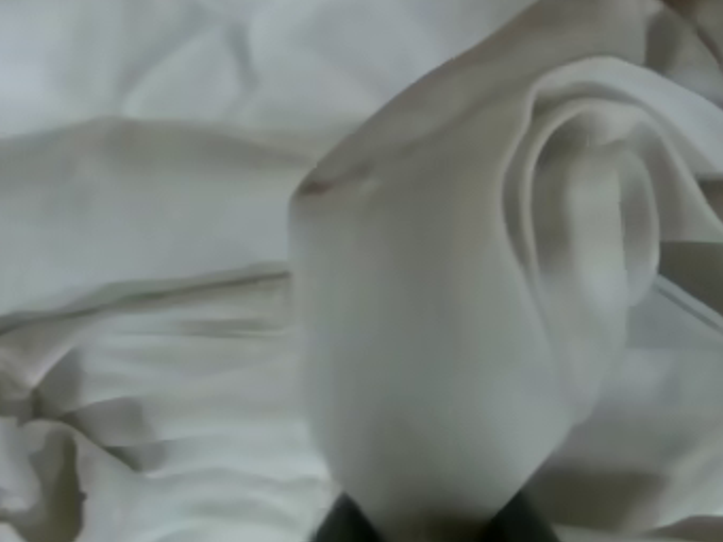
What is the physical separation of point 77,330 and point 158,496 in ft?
0.158

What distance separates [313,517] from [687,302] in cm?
11.4

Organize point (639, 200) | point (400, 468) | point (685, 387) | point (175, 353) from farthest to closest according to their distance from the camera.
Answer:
point (175, 353) > point (685, 387) > point (639, 200) > point (400, 468)

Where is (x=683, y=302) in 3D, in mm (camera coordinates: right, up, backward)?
(63, -6, -128)

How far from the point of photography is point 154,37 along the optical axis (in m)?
0.136

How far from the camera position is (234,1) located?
0.132 metres

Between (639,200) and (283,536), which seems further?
(283,536)

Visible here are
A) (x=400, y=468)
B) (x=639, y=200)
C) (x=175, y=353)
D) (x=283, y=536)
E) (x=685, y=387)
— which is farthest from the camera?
(x=283, y=536)

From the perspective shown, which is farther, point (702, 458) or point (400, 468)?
point (702, 458)

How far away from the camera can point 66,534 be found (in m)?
0.156

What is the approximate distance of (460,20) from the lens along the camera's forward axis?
133 millimetres

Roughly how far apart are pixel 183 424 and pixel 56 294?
4.1 centimetres

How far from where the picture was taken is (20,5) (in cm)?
13.4

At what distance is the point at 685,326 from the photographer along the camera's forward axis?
0.131 m

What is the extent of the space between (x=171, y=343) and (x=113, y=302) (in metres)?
0.015

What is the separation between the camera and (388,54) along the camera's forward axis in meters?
0.137

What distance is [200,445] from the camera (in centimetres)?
17.3

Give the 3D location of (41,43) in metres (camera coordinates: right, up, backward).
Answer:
(-0.060, 0.043, -0.136)

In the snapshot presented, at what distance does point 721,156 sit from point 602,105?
0.99 inches

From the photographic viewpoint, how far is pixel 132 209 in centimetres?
14.8

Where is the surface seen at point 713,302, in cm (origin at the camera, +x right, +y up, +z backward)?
(7.0, -0.6, -13.0)
